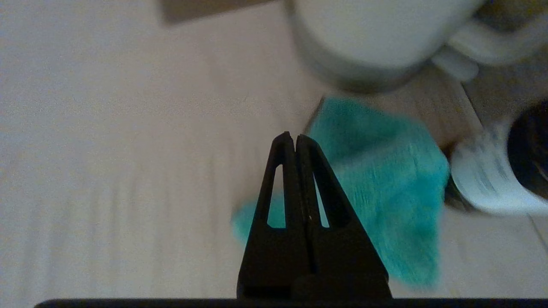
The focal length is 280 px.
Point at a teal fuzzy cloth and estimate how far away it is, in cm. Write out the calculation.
Pixel: (387, 159)
Endpoints: (349, 99), (438, 253)
Size in the image = sqrt((438 - 349)^2 + (253 - 99)^2) = 178 px
Physical size: about 14.0 cm
Depth = focal length * physical size / size in the image = 280 * 14.0 / 178 = 22.0 cm
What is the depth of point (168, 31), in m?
0.278
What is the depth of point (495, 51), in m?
0.180
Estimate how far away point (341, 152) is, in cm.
22.2
